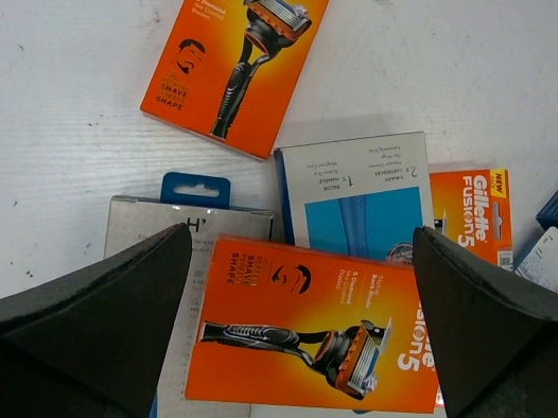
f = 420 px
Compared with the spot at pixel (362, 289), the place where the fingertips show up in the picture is higher.
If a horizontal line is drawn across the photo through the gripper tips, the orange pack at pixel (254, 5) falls above it.
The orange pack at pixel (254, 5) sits 23 cm from the gripper's fingertips.
